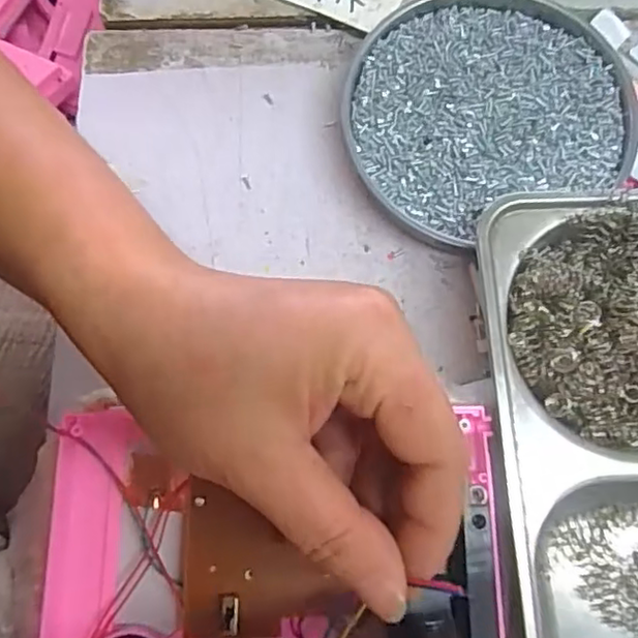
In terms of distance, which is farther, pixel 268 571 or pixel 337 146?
pixel 337 146

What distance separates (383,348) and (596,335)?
12.5 centimetres

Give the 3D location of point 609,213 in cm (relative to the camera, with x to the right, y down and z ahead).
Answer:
(12.2, -4.4, 26.7)

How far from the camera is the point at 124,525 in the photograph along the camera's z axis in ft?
0.857

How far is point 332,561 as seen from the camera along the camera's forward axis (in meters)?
0.181

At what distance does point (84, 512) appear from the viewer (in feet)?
0.840

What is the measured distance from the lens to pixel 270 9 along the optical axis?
0.330 m

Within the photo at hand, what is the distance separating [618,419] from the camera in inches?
10.15

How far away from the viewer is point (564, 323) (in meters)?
0.260

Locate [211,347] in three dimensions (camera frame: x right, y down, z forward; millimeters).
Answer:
(-30, 8, 180)

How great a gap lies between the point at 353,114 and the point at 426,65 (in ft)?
0.149

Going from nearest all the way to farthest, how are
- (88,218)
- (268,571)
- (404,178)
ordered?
(88,218)
(268,571)
(404,178)

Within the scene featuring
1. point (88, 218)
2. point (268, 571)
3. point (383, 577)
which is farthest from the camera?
point (268, 571)

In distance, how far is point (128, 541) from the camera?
10.26 inches

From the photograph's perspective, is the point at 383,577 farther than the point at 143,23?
No

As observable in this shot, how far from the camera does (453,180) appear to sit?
303 millimetres

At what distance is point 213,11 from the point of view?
1.086 ft

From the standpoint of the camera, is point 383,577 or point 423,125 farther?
point 423,125

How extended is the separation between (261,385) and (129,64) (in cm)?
23.3

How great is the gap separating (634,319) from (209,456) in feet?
0.580

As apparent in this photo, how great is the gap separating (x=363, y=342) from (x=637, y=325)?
141 millimetres

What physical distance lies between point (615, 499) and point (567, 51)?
209 mm

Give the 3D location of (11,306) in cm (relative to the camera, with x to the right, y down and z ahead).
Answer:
(-17.2, -0.8, 36.7)
